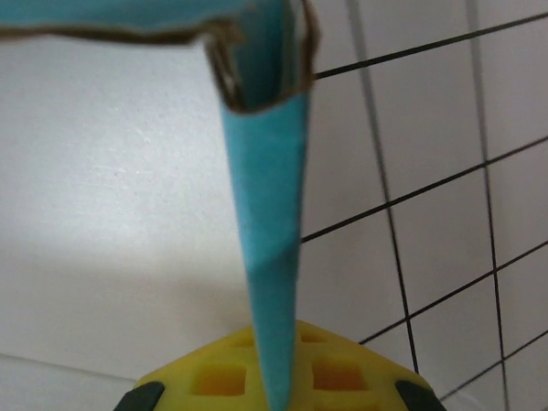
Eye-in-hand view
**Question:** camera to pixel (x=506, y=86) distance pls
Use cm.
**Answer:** 29.0 cm

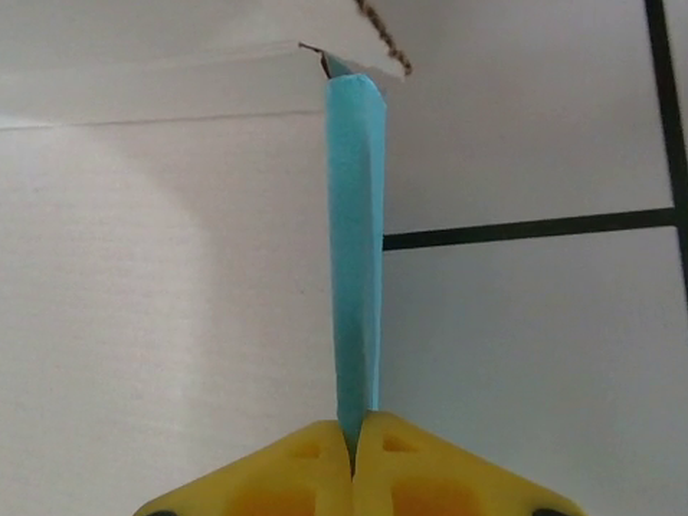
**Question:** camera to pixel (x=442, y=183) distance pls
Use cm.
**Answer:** 13.8 cm

